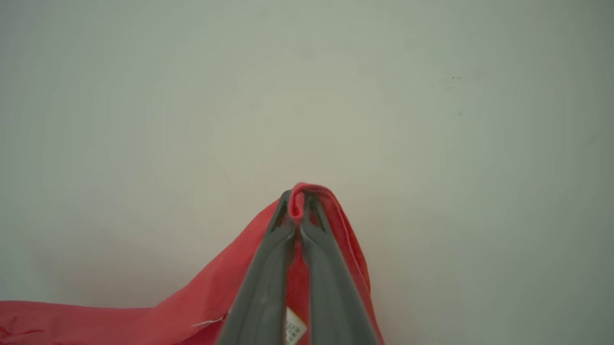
**Give me the range from the camera to the surface at <173, 73>. Tell me briefly.**
The surface at <173, 73> has a depth from the camera of 264 millimeters.

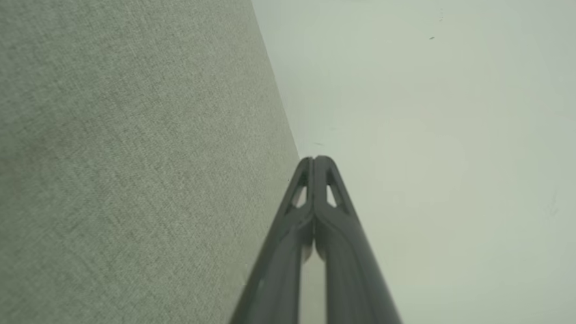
**Give me the range from the camera to the surface at <38, 266>. Tell me briefly.**
The surface at <38, 266> has a depth from the camera of 135 millimeters.

